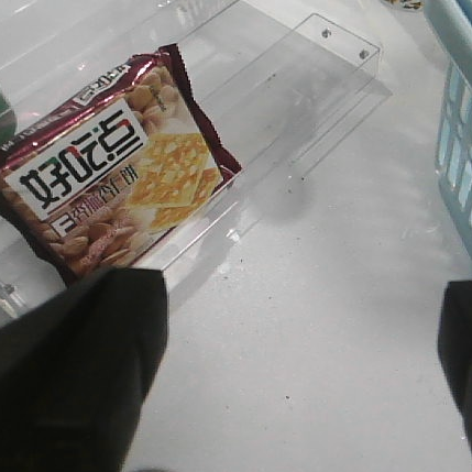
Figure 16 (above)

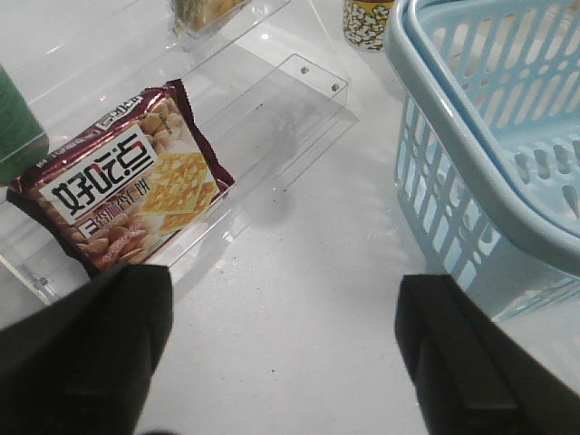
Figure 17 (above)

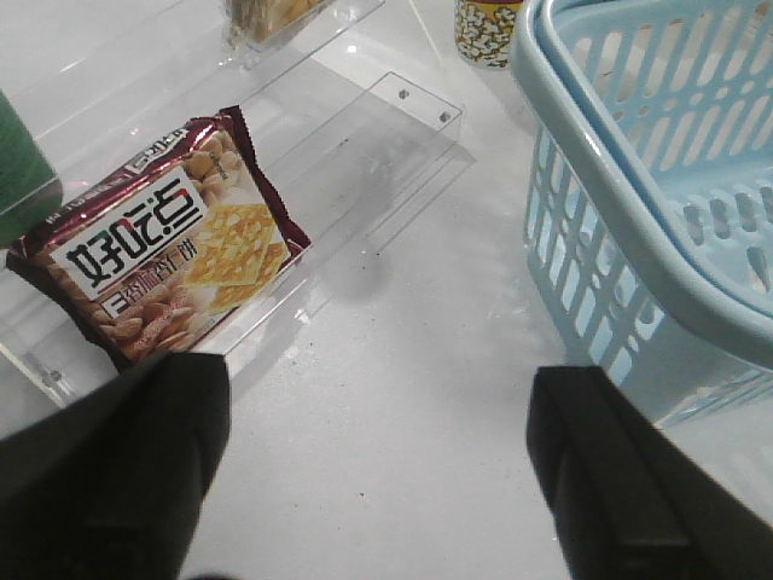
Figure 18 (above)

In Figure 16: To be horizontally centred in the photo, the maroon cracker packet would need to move right.
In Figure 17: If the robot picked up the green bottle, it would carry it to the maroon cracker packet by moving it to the right in the frame.
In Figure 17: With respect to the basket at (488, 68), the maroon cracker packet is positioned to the left in the frame.
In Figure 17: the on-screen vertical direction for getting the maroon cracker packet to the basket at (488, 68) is up
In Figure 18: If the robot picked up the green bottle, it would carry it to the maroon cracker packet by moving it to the right in the frame.
